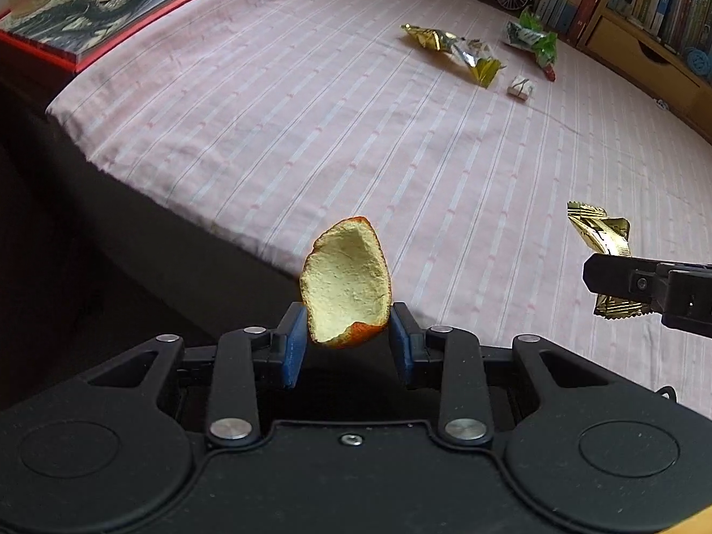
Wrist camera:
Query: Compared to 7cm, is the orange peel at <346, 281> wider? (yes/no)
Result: no
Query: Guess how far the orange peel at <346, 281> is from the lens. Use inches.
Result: 6.5
